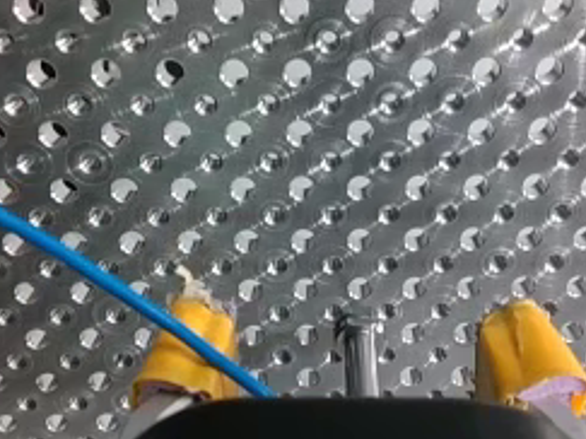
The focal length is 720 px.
Input: How far away does point (116, 244) sit from the point where this was shot in cm?
Output: 26.1 cm
Input: how far away is the thin post at (358, 353) from the camera in this shot
(Unit: cm)
Output: 25.6 cm
Input: How far would I have to move to get from the thin post at (358, 353) to point (116, 244) in a straight line in cm?
Output: 9.3 cm
Input: is point (481, 49) more distant from the lens than point (3, 252)
(yes/no)
Output: no
Input: What's the z-distance of point (309, 170) from the camera in cm?
Output: 24.5 cm
